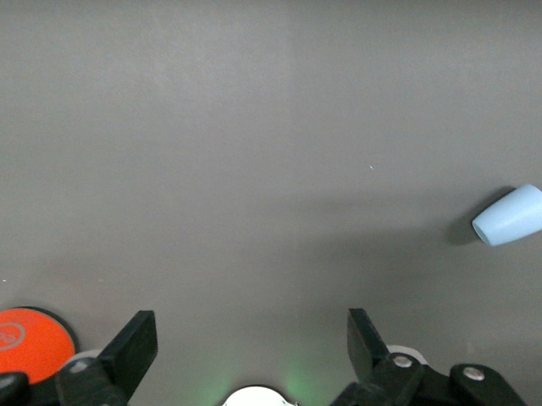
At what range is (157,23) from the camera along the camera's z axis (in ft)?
1.68

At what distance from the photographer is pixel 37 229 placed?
1.962 ft

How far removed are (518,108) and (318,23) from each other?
0.37 m

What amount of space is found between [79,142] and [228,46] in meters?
0.30

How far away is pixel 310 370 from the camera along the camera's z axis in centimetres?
68.7

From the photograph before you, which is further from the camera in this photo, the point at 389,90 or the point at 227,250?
the point at 227,250

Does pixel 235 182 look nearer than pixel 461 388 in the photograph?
No

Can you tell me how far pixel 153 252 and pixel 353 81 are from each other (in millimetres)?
466

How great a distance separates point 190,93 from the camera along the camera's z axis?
0.54 meters

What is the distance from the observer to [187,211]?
59.2 centimetres

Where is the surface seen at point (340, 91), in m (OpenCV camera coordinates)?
(0.111, -0.190, 0.542)

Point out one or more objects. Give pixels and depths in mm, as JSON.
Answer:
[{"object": "cup", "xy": [510, 216], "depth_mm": 531}]

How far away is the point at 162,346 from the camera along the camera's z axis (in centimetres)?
66.6

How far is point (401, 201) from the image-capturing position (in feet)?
1.95

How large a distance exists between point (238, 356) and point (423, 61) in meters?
0.65

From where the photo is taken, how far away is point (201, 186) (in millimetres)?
581

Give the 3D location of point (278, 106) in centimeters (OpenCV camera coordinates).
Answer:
(0.8, -16.6, 54.7)

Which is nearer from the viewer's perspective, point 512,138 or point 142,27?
point 142,27
